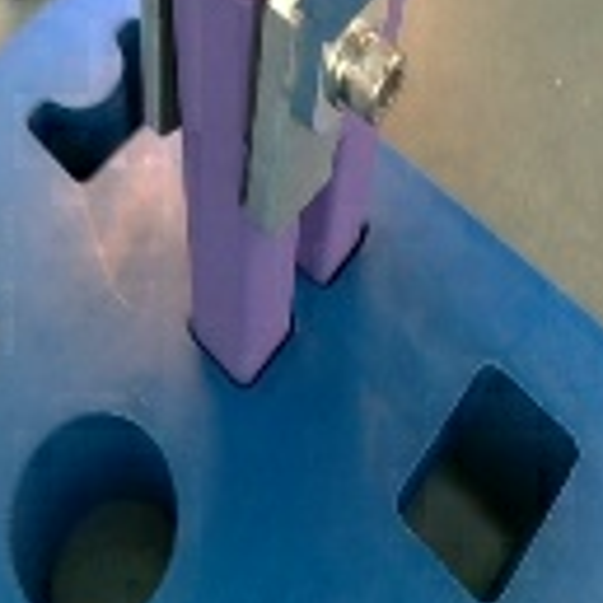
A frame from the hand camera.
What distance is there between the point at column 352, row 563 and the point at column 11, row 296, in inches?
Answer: I'd say 4 in.
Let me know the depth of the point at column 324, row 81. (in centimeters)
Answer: Close to 11 cm.
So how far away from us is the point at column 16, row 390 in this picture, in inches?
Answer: It's about 7 in away.
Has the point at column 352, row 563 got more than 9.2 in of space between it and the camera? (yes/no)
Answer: No.
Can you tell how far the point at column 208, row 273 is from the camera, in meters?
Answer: 0.18 m.
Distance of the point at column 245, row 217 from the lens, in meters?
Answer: 0.15 m.
